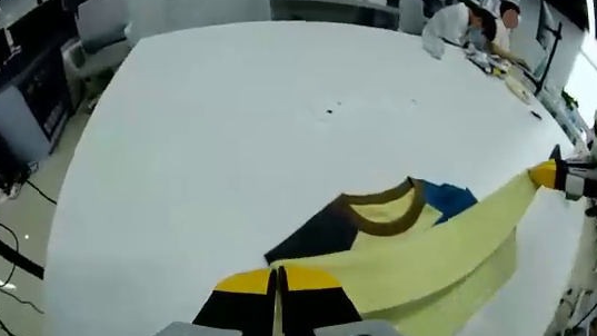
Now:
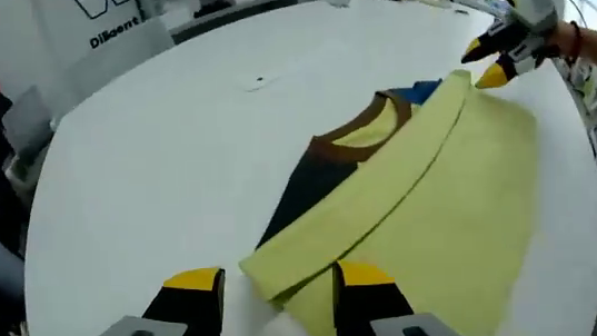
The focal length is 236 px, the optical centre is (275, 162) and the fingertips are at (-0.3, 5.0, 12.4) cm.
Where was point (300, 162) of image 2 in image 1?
[323, 211]
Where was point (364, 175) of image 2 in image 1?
[359, 258]
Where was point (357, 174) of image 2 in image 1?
[355, 251]
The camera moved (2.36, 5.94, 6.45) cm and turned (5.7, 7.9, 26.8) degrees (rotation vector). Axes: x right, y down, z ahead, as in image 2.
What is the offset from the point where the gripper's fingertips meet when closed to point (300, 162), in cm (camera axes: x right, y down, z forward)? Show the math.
Same point in image 1: (323, 211)
Lens distortion: small
With the camera's turn undone = (323, 211) rotated by (-5.7, -7.9, -26.8) degrees = (314, 214)
Disparity in y = 214 - 162 = 52 px
Pixels from centre = 214 - 162 = 52 px
Depth = (focal length × move down - pixels from centre × move ahead) / disparity = (236 × 5.94 - 52 × 6.45) / 52 = (1401.84 - 335.4) / 52 = 1066.44 / 52 = 20.5 cm
Right of the camera = (x - centre x) × depth / focal length = (300 - 275) × 20.5 / 236 = 2.2 cm
Down from the camera = (y - centre y) × depth / focal length = (162 - 162) × 20.5 / 236 = 0.0 cm
Offset = (right, down, depth) - fingertips = (2.2, 0.0, 20.5) - (-0.3, 5.0, 12.4) = (2.5, -5.0, 8.1) cm
Is that point where the fingertips would close? no
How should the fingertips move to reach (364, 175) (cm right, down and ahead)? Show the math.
Same point in image 1: (359, 258)
Lens distortion: too large to triangulate
Estimated depth ≈ 17.0 cm
Right of the camera ≈ 6.7 cm
Down from the camera ≈ 1.0 cm
Offset = (right, down, depth) - fingertips = (6.7, 1.0, 17.0) - (-0.3, 5.0, 12.4) = (7.0, -4.0, 4.6) cm
Is that point where the fingertips would close? no
